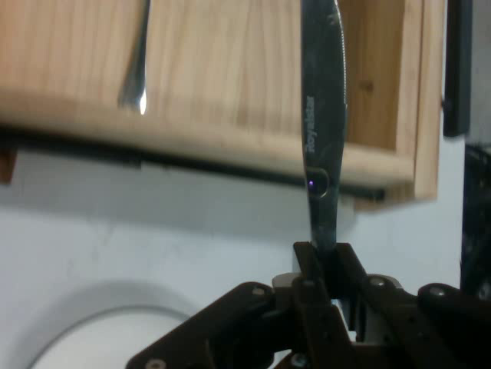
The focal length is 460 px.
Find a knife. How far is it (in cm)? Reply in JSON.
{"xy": [333, 134], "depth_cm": 16.0}
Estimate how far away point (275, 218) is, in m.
0.403
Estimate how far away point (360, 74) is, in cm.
41.8
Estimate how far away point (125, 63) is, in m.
0.402
